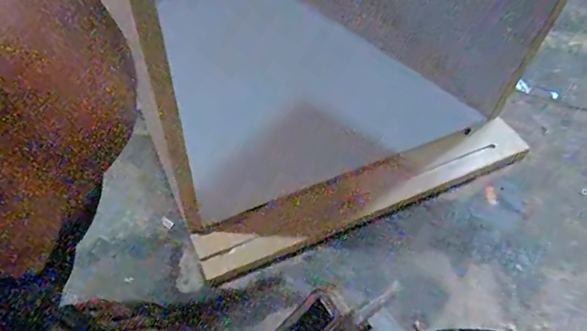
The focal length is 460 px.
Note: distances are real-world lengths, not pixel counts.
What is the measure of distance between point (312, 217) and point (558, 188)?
1.124ft

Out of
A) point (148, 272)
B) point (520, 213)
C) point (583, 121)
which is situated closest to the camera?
point (148, 272)

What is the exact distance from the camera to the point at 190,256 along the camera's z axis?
1.851 ft

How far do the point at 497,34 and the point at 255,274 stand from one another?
18.73 inches

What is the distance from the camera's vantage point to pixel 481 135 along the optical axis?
0.671 metres

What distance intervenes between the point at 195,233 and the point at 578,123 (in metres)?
0.581

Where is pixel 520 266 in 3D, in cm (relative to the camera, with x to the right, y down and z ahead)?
(28.0, 12.4, 57.2)

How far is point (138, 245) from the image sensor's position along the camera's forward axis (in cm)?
57.8

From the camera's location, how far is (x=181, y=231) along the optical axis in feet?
1.915

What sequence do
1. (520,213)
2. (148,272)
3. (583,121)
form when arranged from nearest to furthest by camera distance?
1. (148,272)
2. (520,213)
3. (583,121)

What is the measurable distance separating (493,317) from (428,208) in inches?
6.06

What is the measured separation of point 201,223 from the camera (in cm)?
58.1

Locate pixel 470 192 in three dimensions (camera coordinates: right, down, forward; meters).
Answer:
(0.243, 0.037, 0.636)

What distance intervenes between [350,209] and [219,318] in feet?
0.687

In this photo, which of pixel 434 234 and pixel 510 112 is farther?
pixel 510 112

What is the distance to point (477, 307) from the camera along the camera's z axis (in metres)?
0.530

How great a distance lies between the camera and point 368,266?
0.560 metres

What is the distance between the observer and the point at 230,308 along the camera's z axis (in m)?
0.528

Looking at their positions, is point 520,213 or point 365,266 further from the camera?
point 520,213

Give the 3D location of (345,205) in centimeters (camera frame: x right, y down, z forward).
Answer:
(6.7, 5.2, 59.8)

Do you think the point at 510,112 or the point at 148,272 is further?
the point at 510,112

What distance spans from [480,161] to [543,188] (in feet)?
0.286

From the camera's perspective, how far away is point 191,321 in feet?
1.673
